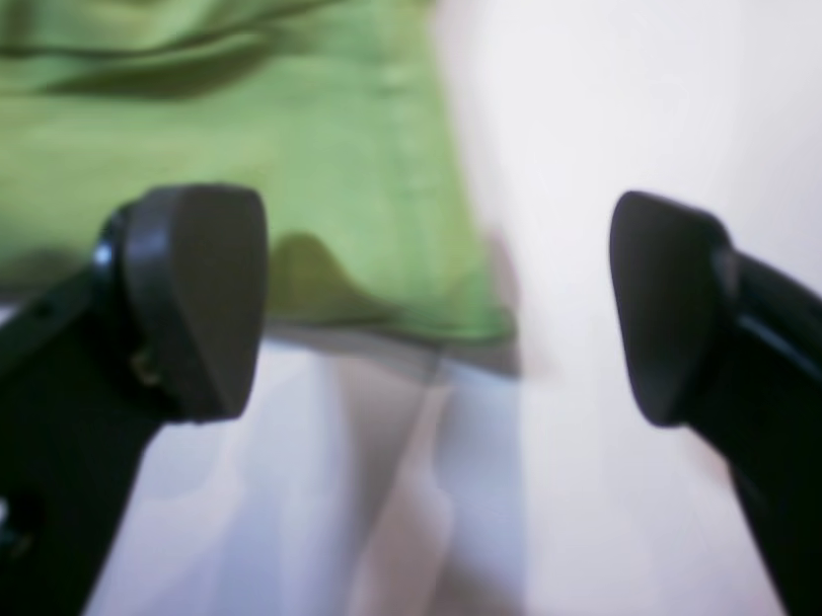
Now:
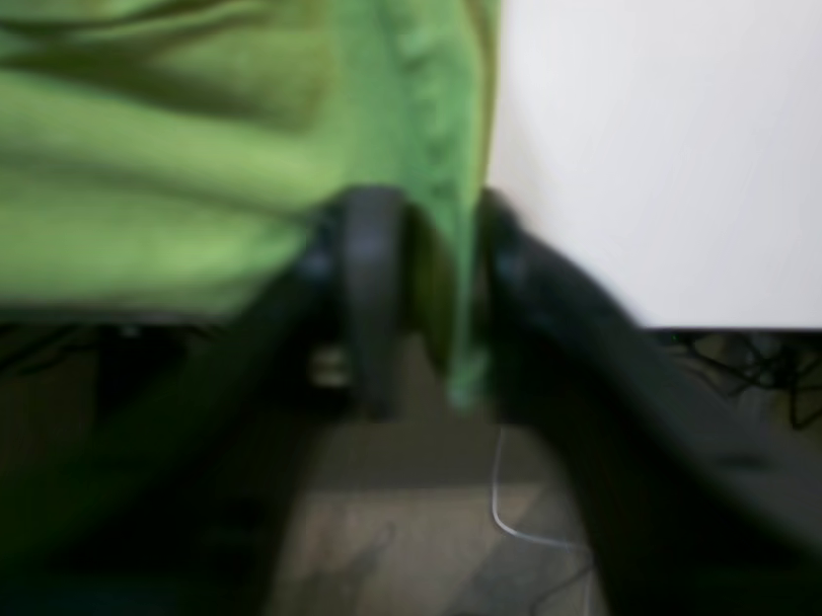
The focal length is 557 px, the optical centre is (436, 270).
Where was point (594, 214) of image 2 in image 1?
[628, 596]
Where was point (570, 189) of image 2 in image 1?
[607, 579]
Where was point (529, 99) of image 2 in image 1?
[570, 514]
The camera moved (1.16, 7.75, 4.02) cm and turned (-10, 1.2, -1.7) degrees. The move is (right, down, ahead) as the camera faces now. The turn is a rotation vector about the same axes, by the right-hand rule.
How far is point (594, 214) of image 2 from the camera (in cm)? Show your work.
Match in image 1: (628, 596)
Lens distortion: small
With the camera's turn undone = (628, 596) rotated by (10, -1.2, 1.7) degrees = (593, 480)
Shift in y = 480 − 214 = 266 px
Pixels from centre = 480 − 270 = 210 px
Depth = (focal length × move down − pixels from centre × move ahead) ÷ shift = (557 × 7.75 − 210 × 4.02) ÷ 266 = (4316.75 − 844.2) ÷ 266 = 3472.55 ÷ 266 = 13.1 cm
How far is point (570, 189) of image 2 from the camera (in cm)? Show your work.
Match in image 1: (607, 579)
Lens distortion: small
With the camera's turn undone = (607, 579) rotated by (10, -1.2, 1.7) degrees = (575, 465)
Shift in y = 465 − 189 = 276 px
Pixels from centre = 465 − 270 = 195 px
Depth = (focal length × move down − pixels from centre × move ahead) ÷ shift = (557 × 7.75 − 195 × 4.02) ÷ 276 = (4316.75 − 783.9) ÷ 276 = 3532.85 ÷ 276 = 12.8 cm
